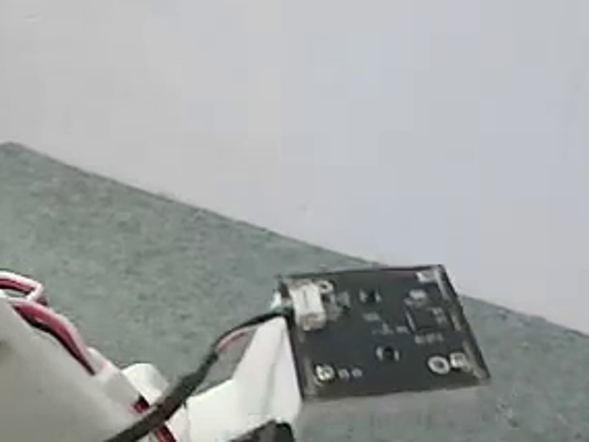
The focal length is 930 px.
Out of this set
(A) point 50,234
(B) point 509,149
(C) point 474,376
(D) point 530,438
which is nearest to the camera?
(C) point 474,376

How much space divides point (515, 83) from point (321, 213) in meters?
0.17

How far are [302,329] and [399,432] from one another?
0.27 m

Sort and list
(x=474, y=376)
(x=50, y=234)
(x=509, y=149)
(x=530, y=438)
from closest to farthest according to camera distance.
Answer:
(x=474, y=376) < (x=530, y=438) < (x=509, y=149) < (x=50, y=234)

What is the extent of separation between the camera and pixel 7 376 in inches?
7.06

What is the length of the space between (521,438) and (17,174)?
473mm

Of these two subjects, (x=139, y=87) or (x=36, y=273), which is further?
(x=139, y=87)

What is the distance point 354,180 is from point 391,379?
1.394 feet

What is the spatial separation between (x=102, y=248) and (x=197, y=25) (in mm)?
164

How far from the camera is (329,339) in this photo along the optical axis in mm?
193

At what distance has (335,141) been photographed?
1.984ft

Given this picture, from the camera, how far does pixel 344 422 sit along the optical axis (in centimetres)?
45.1

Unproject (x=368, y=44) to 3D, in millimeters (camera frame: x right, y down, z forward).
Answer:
(45, -107, 567)

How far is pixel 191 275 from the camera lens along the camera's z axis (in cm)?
59.7

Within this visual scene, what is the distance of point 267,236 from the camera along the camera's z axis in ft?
2.14

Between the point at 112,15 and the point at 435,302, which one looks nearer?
the point at 435,302

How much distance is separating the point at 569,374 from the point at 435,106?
0.17 meters

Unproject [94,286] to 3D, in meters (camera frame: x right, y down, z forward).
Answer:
(-0.122, 0.040, 0.581)

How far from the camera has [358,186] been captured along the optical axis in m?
0.61

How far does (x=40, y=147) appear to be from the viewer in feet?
2.61

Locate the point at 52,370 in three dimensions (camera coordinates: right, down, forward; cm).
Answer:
(-4.8, 3.0, 18.8)

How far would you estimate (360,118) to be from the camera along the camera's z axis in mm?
588

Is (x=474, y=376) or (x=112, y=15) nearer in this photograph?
(x=474, y=376)
